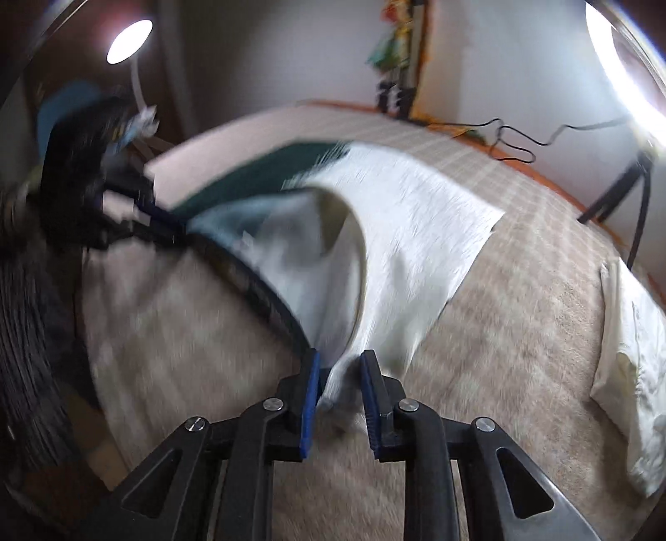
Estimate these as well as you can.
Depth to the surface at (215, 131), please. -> About 41.8 centimetres.
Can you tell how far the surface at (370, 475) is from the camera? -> About 10.1 centimetres.
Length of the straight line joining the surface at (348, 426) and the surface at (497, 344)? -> About 10.1 centimetres.
